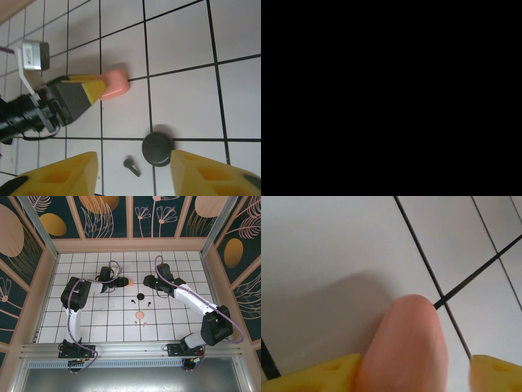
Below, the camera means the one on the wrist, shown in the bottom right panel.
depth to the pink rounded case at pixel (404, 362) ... 3.3 in
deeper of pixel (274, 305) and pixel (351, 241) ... pixel (351, 241)
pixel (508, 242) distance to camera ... 9.9 in
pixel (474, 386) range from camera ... 3.5 in
